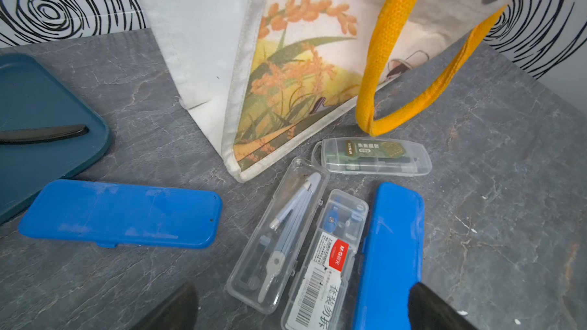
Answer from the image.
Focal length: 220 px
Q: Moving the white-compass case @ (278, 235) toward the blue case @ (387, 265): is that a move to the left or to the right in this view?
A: Right.
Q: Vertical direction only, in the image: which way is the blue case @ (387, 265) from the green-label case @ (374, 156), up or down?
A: Down.
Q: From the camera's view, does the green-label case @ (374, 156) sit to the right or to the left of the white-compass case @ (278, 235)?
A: Right.
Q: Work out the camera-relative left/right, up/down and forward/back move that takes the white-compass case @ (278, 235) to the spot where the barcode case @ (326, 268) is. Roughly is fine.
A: 44 millimetres to the right, 22 millimetres down, 16 millimetres back.
